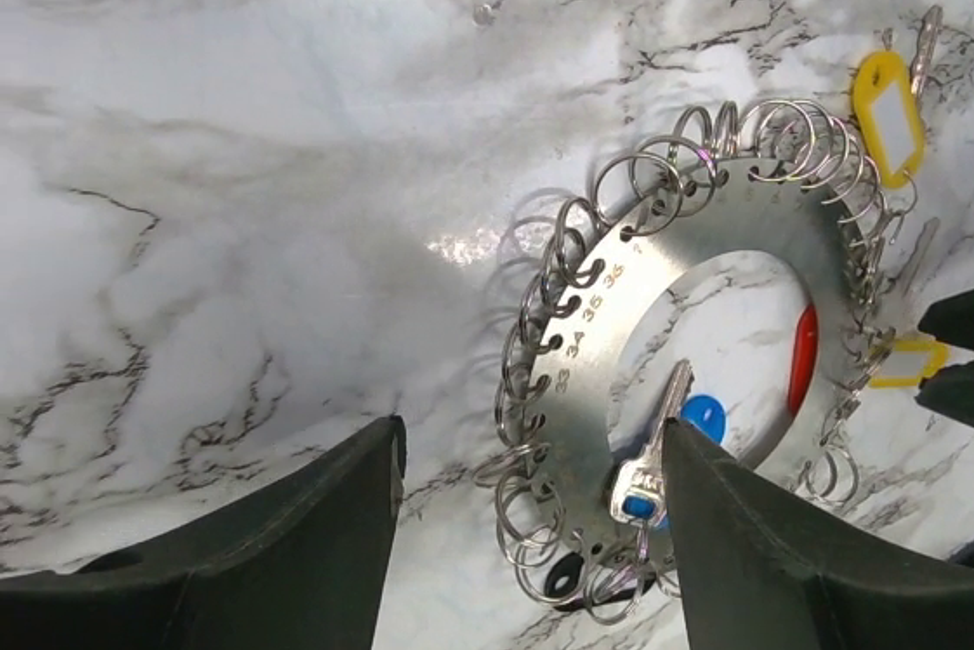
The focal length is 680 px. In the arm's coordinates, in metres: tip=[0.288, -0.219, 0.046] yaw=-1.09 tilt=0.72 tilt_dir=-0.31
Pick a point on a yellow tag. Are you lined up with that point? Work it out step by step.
Yellow tag: pixel (886, 106)
Where the gripper would land, going straight down: (468, 380)
Gap right in the image: about 0.146 m
Gap up in the image: about 0.062 m
Image right, in the arm's axes = (cos(yaw), sin(yaw)) = (cos(-1.09), sin(-1.09)) = (0.462, -0.887)
Image up, in the arm's axes = (-sin(yaw), cos(yaw)) = (0.887, 0.462)
Move = gap right * image right + gap up * image up = 0.146 * (0.462, -0.887) + 0.062 * (0.887, 0.462) = (0.122, -0.101) m
New position = tip + move = (0.288, -0.219) + (0.122, -0.101) = (0.410, -0.320) m
Length of the move = sqrt(0.122^2 + (-0.101)^2) = 0.158 m
Lined up (within 0.02 m)? 0.158 >= 0.02, so no
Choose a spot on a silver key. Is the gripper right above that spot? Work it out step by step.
Silver key: pixel (638, 504)
Where the gripper would land, going straight down: (468, 380)
Gap right in the image: about 0.053 m
Gap up in the image: about -0.055 m
Image right, in the arm's axes = (cos(yaw), sin(yaw)) = (cos(-1.09), sin(-1.09)) = (0.462, -0.887)
Image up, in the arm's axes = (-sin(yaw), cos(yaw)) = (0.887, 0.462)
Move = gap right * image right + gap up * image up = 0.053 * (0.462, -0.887) + (-0.055) * (0.887, 0.462) = (-0.024, -0.072) m
New position = tip + move = (0.288, -0.219) + (-0.024, -0.072) = (0.264, -0.291) m
Length of the move = sqrt((-0.024)^2 + (-0.072)^2) = 0.076 m
Lined up (within 0.02 m)? 0.076 >= 0.02, so no
